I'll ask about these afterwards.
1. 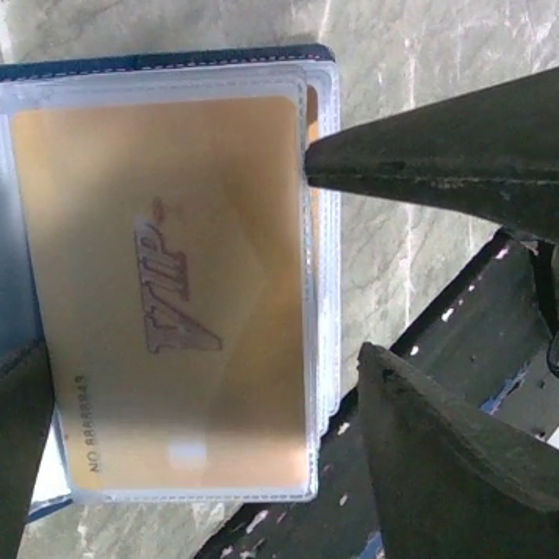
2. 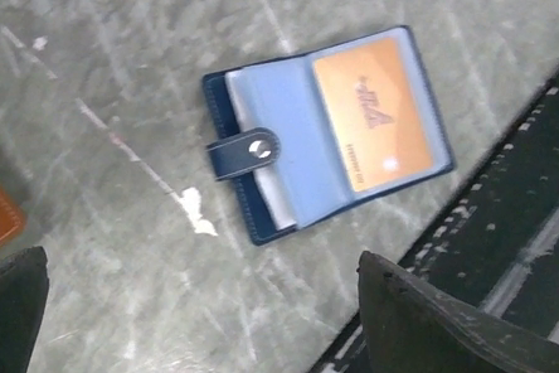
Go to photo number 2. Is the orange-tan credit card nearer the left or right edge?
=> right
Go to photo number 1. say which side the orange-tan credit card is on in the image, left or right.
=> left
